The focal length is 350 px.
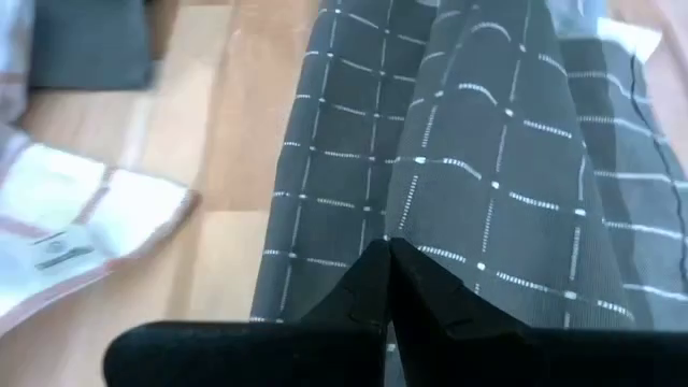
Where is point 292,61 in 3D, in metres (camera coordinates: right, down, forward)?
(-0.039, -0.097, 0.249)

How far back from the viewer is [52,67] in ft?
0.736

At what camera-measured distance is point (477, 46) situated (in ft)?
0.538

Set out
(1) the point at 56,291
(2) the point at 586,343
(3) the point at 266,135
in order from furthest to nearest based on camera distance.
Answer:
(3) the point at 266,135 → (1) the point at 56,291 → (2) the point at 586,343

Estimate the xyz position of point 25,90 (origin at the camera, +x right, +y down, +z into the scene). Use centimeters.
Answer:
(-19.6, -6.5, 21.0)

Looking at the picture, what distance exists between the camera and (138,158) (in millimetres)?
213

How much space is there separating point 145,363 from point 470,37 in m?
0.179

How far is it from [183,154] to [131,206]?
43 mm

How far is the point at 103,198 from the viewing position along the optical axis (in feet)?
0.635

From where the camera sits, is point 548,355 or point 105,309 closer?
point 548,355

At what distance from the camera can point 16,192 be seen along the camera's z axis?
0.188 meters

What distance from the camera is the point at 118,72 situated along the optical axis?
0.770 feet

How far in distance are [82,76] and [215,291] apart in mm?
176

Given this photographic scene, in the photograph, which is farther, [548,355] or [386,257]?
[386,257]

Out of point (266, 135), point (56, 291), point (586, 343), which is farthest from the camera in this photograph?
point (266, 135)

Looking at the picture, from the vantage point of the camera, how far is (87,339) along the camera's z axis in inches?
6.70

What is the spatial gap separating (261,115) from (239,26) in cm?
8.8

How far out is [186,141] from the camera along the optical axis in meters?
0.219

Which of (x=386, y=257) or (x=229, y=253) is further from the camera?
(x=229, y=253)

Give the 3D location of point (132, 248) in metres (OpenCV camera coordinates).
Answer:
(-0.116, 0.028, 0.186)

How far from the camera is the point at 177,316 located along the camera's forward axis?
17.5cm

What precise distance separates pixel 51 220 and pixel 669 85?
1.308 feet

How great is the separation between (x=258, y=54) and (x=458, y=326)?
24.6cm
